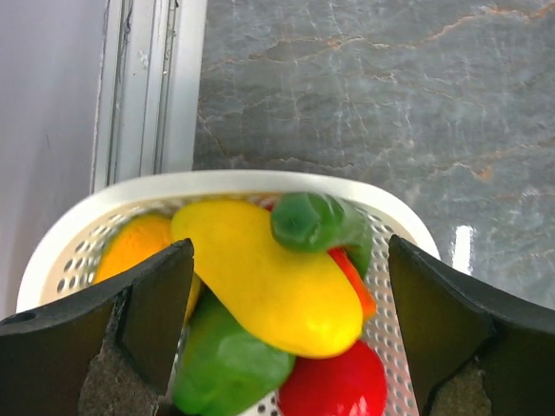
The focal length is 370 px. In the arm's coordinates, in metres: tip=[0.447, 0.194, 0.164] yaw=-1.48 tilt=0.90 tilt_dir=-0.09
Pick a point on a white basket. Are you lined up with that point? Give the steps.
White basket: at (61, 268)
Going straight down, the gripper lands at: (279, 241)
Error right in the image ≈ -0.108 m
Error up in the image ≈ -0.017 m
Image right, in the arm's axes = (cos(yaw), sin(yaw)) = (cos(-1.48), sin(-1.48)) = (0.091, -0.996)
Image up, in the arm's axes = (-sin(yaw), cos(yaw)) = (0.996, 0.091)
Move = error right · image right + error up · image up = -0.108 · (0.091, -0.996) + (-0.017) · (0.996, 0.091) = (-0.027, 0.106) m
New position = tip + move = (0.447, 0.194) + (-0.027, 0.106) = (0.420, 0.300) m
Distance to move = √((-0.027)² + 0.106²) = 0.109 m
Lined up (within 0.02 m)? 0.109 ≥ 0.02, so no
